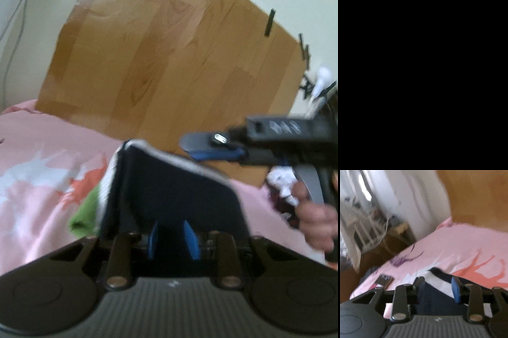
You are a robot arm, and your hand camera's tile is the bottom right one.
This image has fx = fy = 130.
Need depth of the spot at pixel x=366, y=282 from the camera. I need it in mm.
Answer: Depth: 511 millimeters.
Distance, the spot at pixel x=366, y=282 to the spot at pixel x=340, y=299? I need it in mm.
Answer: Around 313 millimeters, point to point.
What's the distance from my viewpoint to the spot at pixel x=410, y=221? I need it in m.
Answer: Somewhere near 0.732 meters.
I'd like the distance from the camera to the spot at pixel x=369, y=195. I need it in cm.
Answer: I'd say 103.3 centimeters.
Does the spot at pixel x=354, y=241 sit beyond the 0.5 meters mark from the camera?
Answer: yes
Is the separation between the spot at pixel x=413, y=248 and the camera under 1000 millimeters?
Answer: yes
